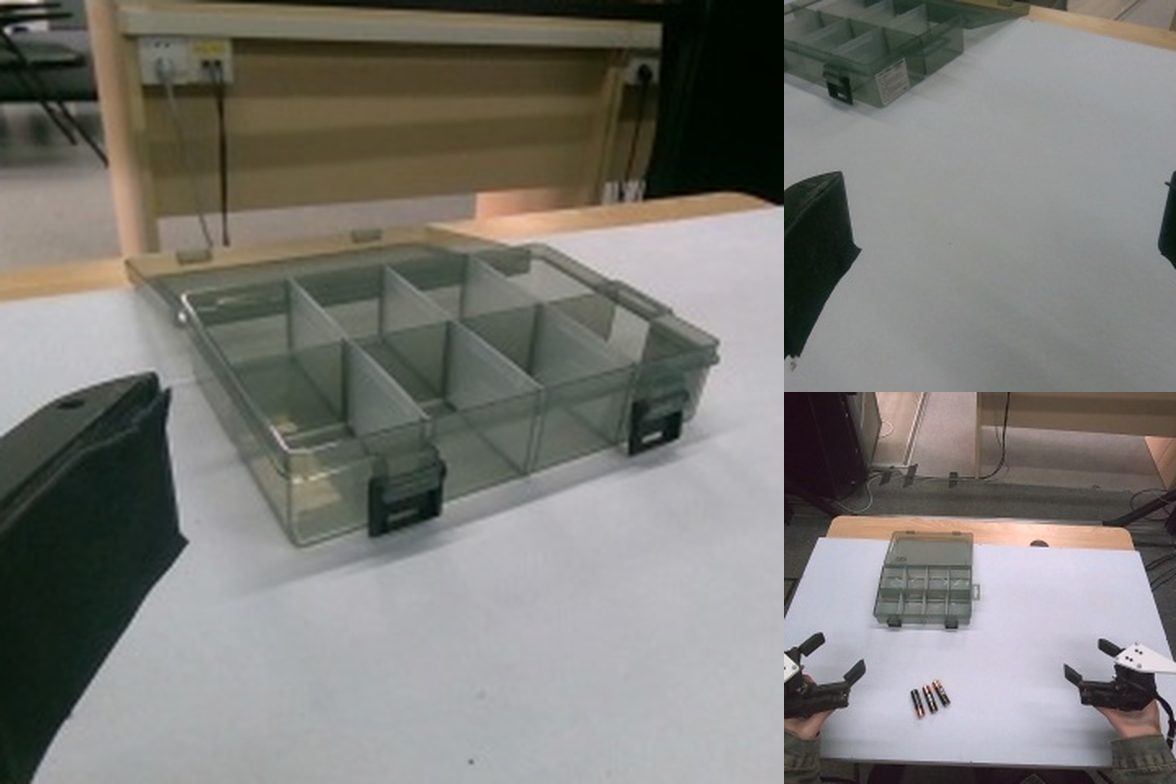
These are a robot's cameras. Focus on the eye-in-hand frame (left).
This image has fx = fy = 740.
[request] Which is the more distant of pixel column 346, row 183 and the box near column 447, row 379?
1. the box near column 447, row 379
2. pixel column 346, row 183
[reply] 2. pixel column 346, row 183
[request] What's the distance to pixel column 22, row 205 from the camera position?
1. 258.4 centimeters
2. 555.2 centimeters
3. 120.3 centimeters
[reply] 1. 258.4 centimeters
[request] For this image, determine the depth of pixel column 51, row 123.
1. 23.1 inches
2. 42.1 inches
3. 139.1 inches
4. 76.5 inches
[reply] 3. 139.1 inches
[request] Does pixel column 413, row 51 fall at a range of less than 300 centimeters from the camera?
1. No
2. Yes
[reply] 2. Yes
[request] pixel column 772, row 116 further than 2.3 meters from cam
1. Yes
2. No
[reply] 2. No
